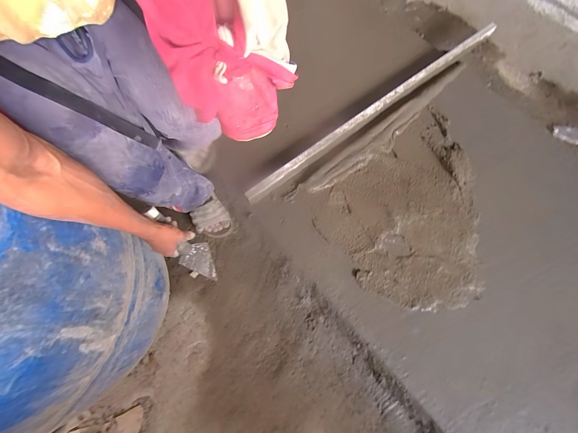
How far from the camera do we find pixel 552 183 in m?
1.124

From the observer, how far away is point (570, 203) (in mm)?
1090

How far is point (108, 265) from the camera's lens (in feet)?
1.531

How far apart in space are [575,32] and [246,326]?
5.739 ft

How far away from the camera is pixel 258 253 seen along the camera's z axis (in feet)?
2.824

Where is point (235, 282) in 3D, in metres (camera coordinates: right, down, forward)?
(-0.175, 0.217, 0.845)

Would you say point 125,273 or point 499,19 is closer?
point 125,273

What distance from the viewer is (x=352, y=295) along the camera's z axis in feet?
2.530

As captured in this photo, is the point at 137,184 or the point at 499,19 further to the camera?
the point at 499,19

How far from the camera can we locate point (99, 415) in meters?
0.726

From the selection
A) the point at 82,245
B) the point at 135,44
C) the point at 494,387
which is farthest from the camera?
the point at 494,387

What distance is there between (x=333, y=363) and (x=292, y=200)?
516 millimetres

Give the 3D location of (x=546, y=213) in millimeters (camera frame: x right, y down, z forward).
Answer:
(1162, -16, 1172)

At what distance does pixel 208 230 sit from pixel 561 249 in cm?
153.2

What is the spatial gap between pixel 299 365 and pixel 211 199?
59.4cm

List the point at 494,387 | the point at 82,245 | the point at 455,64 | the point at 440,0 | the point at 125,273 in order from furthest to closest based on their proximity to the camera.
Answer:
the point at 440,0, the point at 455,64, the point at 494,387, the point at 125,273, the point at 82,245

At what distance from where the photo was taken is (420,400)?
27.12 inches

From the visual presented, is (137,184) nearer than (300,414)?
Yes

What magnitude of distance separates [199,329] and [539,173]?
1.534 meters

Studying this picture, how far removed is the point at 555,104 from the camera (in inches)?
48.65

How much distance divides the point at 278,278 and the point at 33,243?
61.0cm

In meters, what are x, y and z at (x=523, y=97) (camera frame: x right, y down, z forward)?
(1.065, -0.542, 1.179)

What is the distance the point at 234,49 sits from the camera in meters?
0.197
